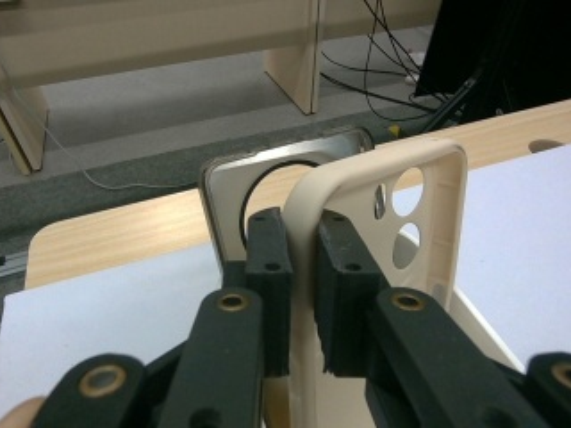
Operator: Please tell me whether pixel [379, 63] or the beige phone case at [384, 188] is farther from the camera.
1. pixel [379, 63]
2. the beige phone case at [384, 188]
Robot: 1
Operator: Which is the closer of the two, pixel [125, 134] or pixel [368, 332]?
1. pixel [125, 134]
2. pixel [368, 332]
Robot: 2
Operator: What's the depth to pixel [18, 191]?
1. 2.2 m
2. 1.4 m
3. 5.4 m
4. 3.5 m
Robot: 2
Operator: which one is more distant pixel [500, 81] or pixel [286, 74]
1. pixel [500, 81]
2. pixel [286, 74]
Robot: 2
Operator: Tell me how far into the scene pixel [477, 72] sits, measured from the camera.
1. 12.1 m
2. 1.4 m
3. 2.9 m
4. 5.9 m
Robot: 2
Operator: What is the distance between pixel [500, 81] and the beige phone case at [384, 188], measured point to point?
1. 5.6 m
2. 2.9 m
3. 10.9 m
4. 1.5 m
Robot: 4
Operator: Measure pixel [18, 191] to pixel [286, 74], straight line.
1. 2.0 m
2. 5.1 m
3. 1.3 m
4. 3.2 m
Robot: 3
